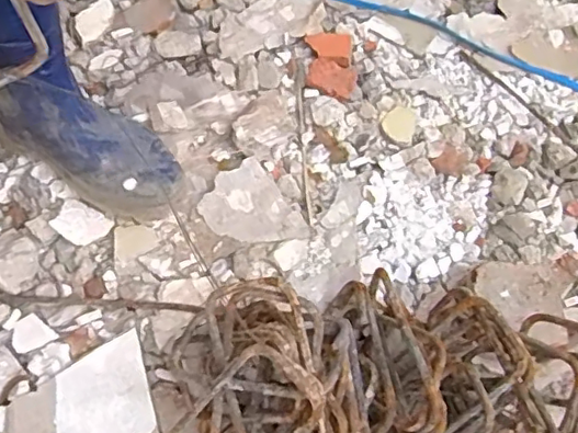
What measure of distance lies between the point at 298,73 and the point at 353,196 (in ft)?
0.648

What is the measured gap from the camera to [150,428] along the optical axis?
590 mm

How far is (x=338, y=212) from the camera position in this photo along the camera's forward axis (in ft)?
2.338

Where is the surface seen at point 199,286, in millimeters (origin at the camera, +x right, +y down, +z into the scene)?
(-95, 75, 677)

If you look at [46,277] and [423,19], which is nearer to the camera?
[46,277]

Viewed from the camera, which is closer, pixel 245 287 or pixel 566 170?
pixel 245 287

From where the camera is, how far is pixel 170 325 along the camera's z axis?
64.6 cm

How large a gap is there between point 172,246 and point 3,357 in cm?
19.8

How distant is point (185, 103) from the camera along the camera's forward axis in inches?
30.42

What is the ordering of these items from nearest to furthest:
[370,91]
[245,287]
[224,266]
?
1. [245,287]
2. [224,266]
3. [370,91]

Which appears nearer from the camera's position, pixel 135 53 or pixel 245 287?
pixel 245 287

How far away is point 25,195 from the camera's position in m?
0.733

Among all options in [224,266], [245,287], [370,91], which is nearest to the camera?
[245,287]

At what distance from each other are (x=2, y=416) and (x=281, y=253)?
31.2cm

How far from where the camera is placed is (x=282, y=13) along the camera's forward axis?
87.5cm

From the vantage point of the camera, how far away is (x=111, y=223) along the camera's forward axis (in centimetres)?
72.0

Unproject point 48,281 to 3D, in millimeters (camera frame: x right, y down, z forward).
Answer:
(-260, 70, 694)

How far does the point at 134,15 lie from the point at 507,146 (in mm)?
525

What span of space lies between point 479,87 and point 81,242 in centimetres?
52.7

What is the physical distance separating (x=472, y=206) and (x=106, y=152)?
41.9cm

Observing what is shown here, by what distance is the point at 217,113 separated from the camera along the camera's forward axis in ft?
2.525

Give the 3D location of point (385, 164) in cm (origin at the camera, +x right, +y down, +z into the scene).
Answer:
(11.6, -6.2, 75.4)

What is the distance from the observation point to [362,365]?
0.560m
